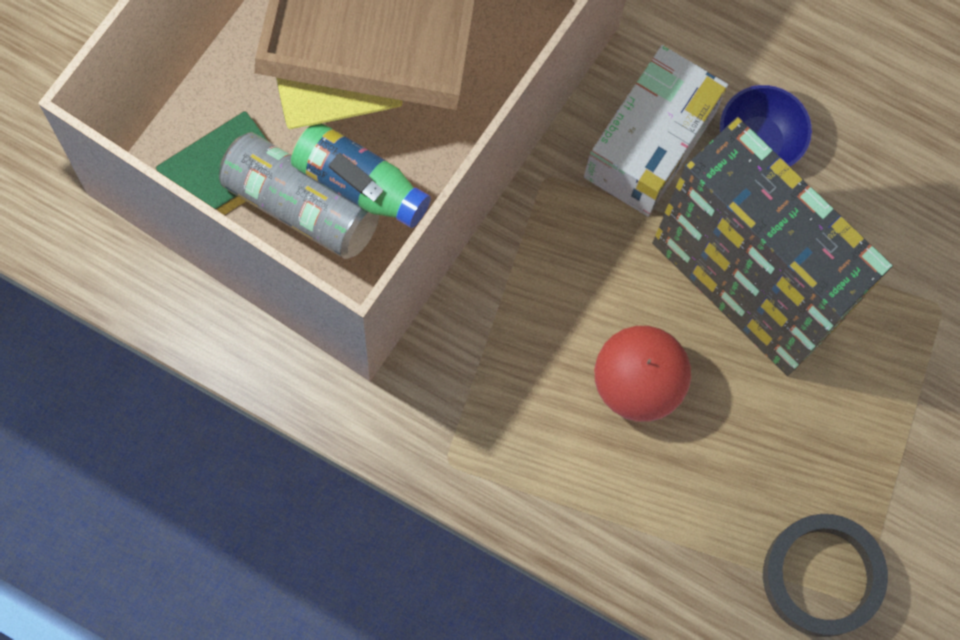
The scene depth at the box at pixel (654, 130) is 1.56 m.
The plug at pixel (355, 177) and the box at pixel (654, 130) are 0.27 m apart.
The range from the camera to the plug at pixel (355, 177) is 1.46 m.
